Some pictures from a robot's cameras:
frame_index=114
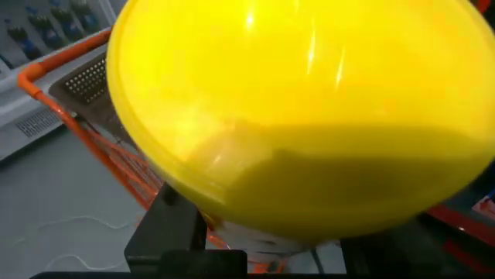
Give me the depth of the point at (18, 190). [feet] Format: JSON {"result_ft": 4.2}
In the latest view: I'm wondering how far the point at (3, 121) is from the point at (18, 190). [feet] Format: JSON {"result_ft": 1.2}
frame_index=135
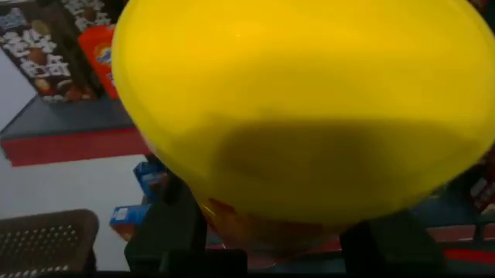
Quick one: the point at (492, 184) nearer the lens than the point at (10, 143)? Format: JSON {"result": false}
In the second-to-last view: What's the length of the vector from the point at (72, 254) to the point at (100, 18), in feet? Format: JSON {"result_ft": 4.0}
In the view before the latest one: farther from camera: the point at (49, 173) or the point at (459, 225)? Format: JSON {"result": "point at (49, 173)"}
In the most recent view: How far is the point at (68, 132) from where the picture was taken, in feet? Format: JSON {"result_ft": 1.2}
